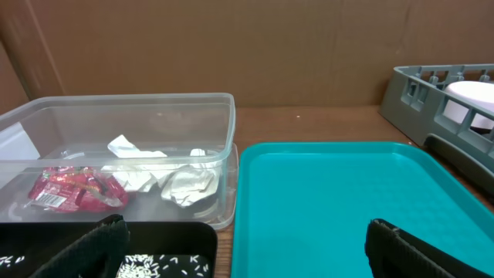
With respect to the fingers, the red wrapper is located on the left.
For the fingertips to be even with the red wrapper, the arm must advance 15cm.
